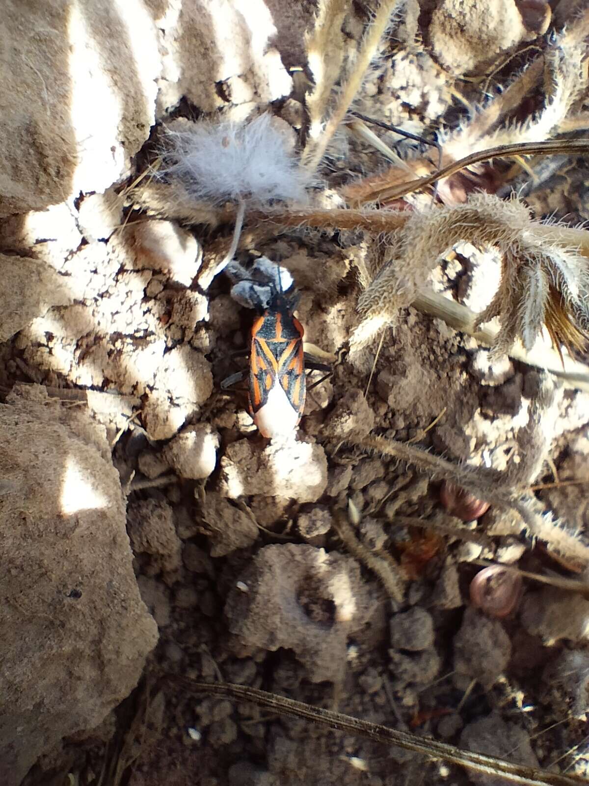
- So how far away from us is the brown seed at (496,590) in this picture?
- Roughly 4.5 cm from the viewpoint.
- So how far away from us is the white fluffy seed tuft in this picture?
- Roughly 4.3 cm from the viewpoint.
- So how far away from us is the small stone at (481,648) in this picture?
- Roughly 4.4 cm from the viewpoint.
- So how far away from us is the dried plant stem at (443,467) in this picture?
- Roughly 4.5 cm from the viewpoint.
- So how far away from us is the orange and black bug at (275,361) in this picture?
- Roughly 4.3 cm from the viewpoint.
